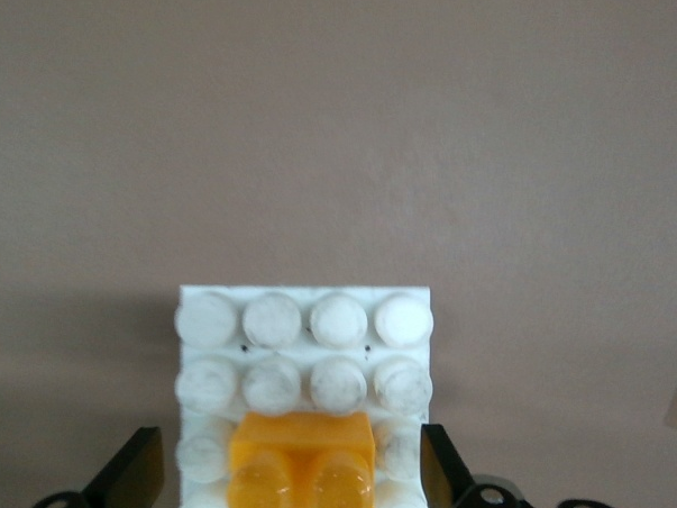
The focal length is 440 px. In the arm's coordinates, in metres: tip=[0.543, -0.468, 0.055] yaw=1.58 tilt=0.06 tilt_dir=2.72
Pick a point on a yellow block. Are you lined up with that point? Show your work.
Yellow block: pixel (304, 469)
Spot straight below the gripper: (297, 395)
Offset right in the image ≈ 0.004 m
Offset up in the image ≈ -0.019 m
Image right, in the arm's axes = (cos(yaw), sin(yaw)) = (cos(1.58), sin(1.58)) = (-0.009, 1.000)
Image up, in the arm's axes = (-sin(yaw), cos(yaw)) = (-1.000, -0.009)
Move = offset right × image right + offset up × image up = 0.004 × (-0.009, 1.000) + (-0.019) × (-1.000, -0.009) = (0.019, 0.004) m
Goal = tip + move = (0.543, -0.468) + (0.019, 0.004) = (0.562, -0.464) m
Distance to move = √(0.019² + 0.004²) = 0.019 m
Lined up (within 0.02 m)? 0.019 < 0.02, so yes
